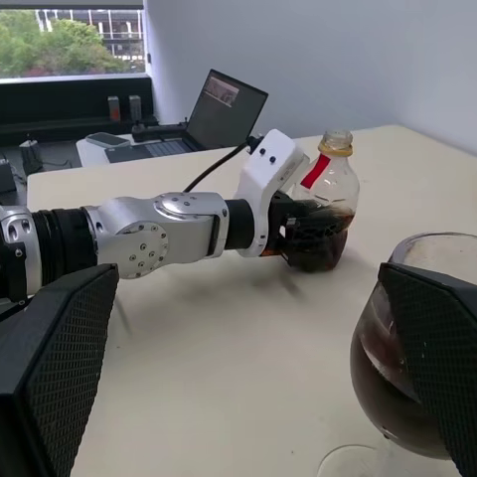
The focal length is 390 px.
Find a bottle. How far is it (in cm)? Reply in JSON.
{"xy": [329, 188], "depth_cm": 38.7}
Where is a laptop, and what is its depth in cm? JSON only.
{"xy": [228, 108], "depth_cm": 94.5}
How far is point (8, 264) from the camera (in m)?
0.267
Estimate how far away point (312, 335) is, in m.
0.357
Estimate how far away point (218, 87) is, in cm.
96.3
